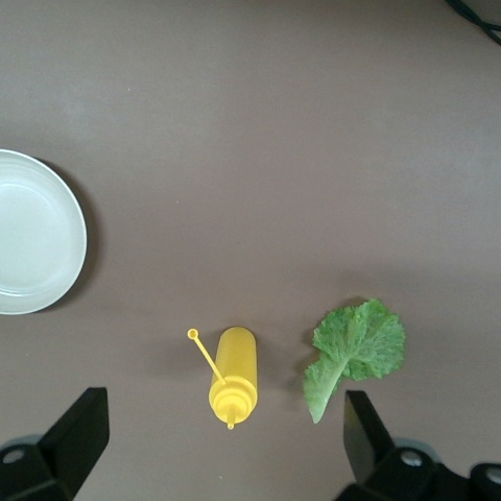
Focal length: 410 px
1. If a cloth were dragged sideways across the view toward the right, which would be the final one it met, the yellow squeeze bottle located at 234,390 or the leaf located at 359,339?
the leaf
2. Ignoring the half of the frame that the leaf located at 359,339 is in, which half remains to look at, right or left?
left
